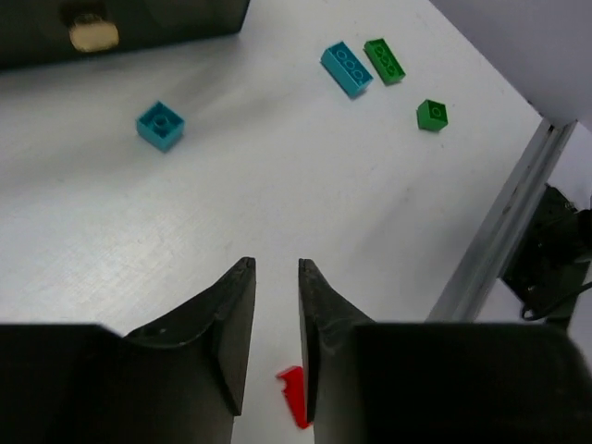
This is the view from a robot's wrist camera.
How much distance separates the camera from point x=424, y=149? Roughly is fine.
Its depth is about 48 cm.

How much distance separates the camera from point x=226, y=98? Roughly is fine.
Its depth is about 40 cm.

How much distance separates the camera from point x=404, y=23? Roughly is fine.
Its depth is about 55 cm.

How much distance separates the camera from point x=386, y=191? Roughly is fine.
Its depth is about 43 cm.

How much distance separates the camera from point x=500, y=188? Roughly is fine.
Its depth is about 51 cm.

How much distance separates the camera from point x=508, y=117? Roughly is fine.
Its depth is about 57 cm.

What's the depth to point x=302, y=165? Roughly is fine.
Its depth is about 40 cm.

